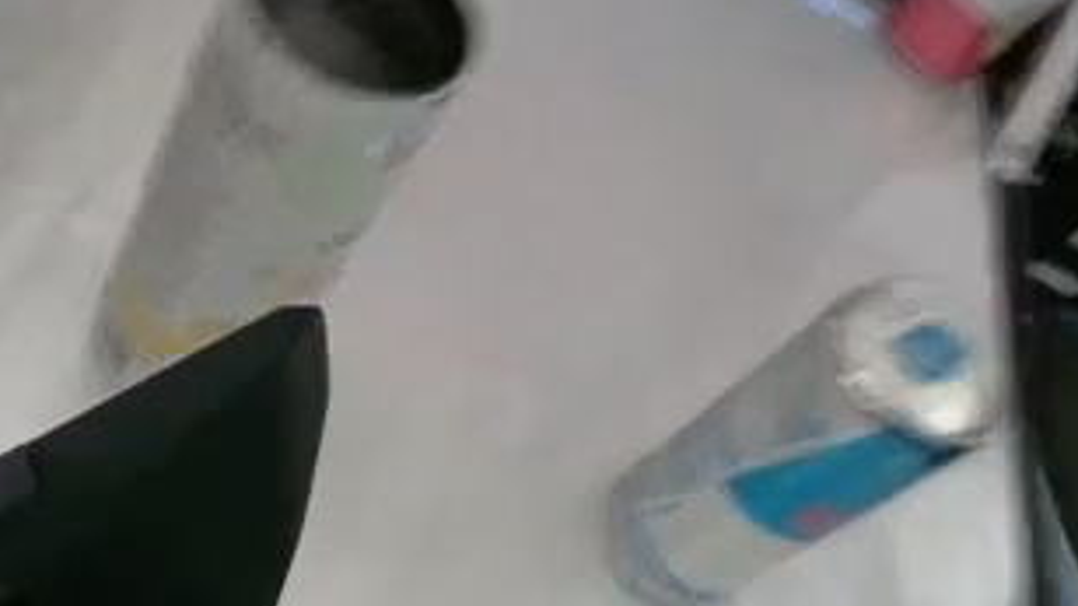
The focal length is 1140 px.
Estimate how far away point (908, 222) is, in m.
0.580
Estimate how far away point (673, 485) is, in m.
0.360
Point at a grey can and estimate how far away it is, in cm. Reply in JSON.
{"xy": [295, 145], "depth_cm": 24.4}
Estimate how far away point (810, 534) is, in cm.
32.9
